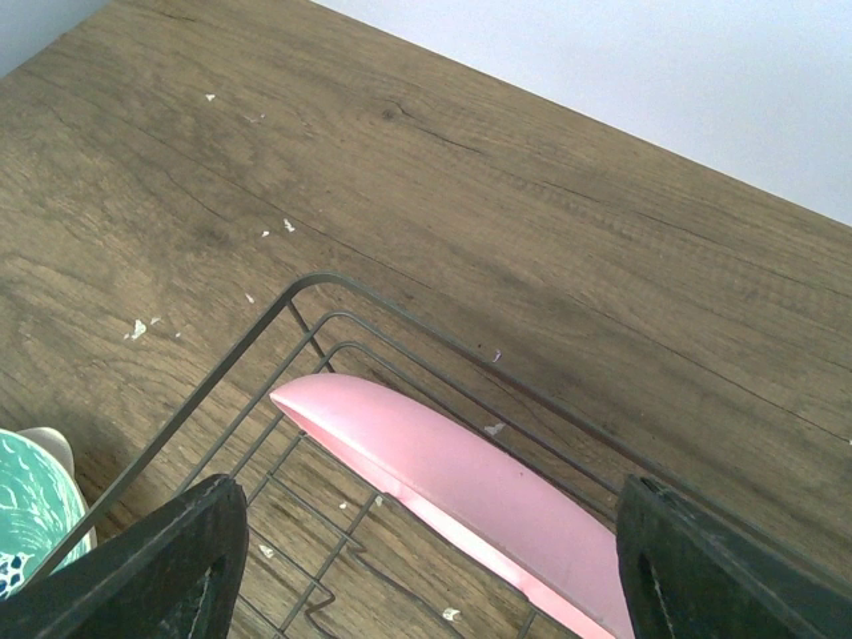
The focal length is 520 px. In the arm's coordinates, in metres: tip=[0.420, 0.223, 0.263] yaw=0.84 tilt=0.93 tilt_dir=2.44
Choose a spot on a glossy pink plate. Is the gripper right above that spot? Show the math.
Glossy pink plate: at (481, 498)
Where the gripper would land: (447, 569)
Gap right in the picture ≈ 0.011 m
Gap up in the picture ≈ 0.009 m
Picture right, in the arm's axes = (cos(yaw), sin(yaw)) = (cos(0.84), sin(0.84)) = (0.667, 0.745)
Picture up, in the arm's axes = (-sin(yaw), cos(yaw)) = (-0.745, 0.667)
Move = gap right × picture right + gap up × picture up = 0.011 × (0.667, 0.745) + 0.009 × (-0.745, 0.667) = (0.001, 0.014) m
Target = tip + move = (0.420, 0.223) + (0.001, 0.014) = (0.421, 0.237) m
Distance to move = √(0.001² + 0.014²) = 0.014 m
Lined up (within 0.02 m)? 0.014 < 0.02, so yes
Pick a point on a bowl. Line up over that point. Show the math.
Bowl: at (43, 505)
Where the gripper would land: (447, 569)
Gap right in the picture ≈ -0.243 m
Gap up in the picture ≈ 0.032 m
Picture right, in the arm's axes = (cos(yaw), sin(yaw)) = (cos(0.84), sin(0.84)) = (0.667, 0.745)
Picture up, in the arm's axes = (-sin(yaw), cos(yaw)) = (-0.745, 0.667)
Move = gap right × picture right + gap up × picture up = -0.243 × (0.667, 0.745) + 0.032 × (-0.745, 0.667) = (-0.186, -0.160) m
Target = tip + move = (0.420, 0.223) + (-0.186, -0.160) = (0.234, 0.063) m
Distance to move = √((-0.186)² + (-0.160)²) = 0.245 m
Already lined up (within 0.02 m)? 0.245 ≥ 0.02, so no
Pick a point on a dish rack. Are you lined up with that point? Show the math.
Dish rack: at (365, 336)
Where the gripper would land: (447, 569)
Gap right in the picture ≈ -0.057 m
Gap up in the picture ≈ 0.155 m
Picture right, in the arm's axes = (cos(yaw), sin(yaw)) = (cos(0.84), sin(0.84)) = (0.667, 0.745)
Picture up, in the arm's axes = (-sin(yaw), cos(yaw)) = (-0.745, 0.667)
Move = gap right × picture right + gap up × picture up = -0.057 × (0.667, 0.745) + 0.155 × (-0.745, 0.667) = (-0.153, 0.061) m
Target = tip + move = (0.420, 0.223) + (-0.153, 0.061) = (0.267, 0.284) m
Distance to move = √((-0.153)² + 0.061²) = 0.165 m
Lined up (within 0.02 m)? 0.165 ≥ 0.02, so no
